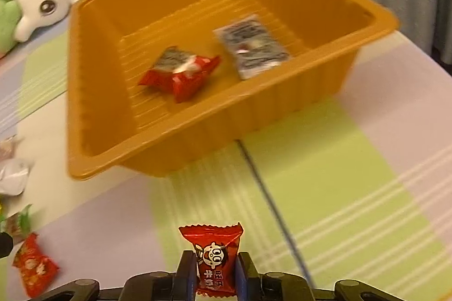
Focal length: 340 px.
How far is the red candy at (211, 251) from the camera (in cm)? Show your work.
Real size ~ 3.1 cm
Edges: (211, 225), (212, 297)
Size in the image = sqrt((212 - 211)**2 + (297 - 225)**2) = 72 px
Depth = focal length * real size / size in the image = 340 * 3.1 / 72 = 14.6 cm
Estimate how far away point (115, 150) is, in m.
0.176
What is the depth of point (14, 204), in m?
0.280
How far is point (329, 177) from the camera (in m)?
0.200
